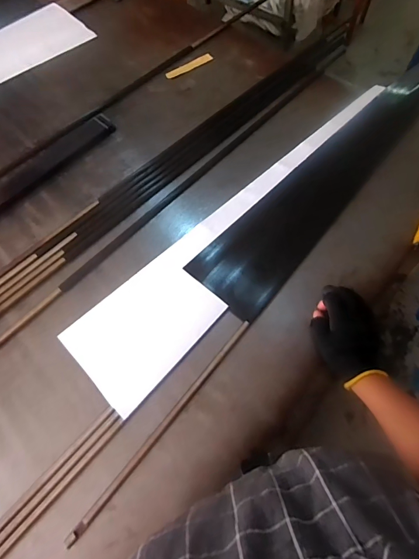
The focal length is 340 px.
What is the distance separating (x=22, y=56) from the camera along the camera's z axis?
2.924 feet

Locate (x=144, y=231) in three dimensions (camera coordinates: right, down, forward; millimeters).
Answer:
(-129, -102, 677)

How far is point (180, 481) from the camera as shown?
20.87 inches

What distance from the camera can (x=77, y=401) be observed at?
0.603 m

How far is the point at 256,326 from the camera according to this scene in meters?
0.594

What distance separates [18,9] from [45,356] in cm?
124.2

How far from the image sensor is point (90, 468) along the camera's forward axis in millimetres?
546

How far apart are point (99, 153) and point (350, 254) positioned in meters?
0.592

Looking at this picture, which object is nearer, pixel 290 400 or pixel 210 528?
pixel 210 528

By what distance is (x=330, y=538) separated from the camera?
254 mm

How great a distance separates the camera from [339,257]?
62.8 centimetres

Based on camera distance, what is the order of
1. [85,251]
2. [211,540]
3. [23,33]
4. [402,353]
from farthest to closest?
[402,353] > [23,33] > [85,251] > [211,540]

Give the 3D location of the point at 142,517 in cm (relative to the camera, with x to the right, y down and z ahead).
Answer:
(-8.9, 31.8, 52.2)

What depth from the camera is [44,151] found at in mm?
776

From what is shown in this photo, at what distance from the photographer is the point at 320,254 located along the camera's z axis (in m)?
0.638

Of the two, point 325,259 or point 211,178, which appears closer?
point 325,259

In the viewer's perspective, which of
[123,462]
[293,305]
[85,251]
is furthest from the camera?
[85,251]

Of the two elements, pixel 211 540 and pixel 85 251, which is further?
pixel 85 251

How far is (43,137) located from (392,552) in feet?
3.051

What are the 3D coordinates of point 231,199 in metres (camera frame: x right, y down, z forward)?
(0.047, -0.173, 0.697)

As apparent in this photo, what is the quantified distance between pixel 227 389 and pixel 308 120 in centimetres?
61.1

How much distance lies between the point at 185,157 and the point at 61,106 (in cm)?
39.3

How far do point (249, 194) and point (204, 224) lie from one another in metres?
0.116
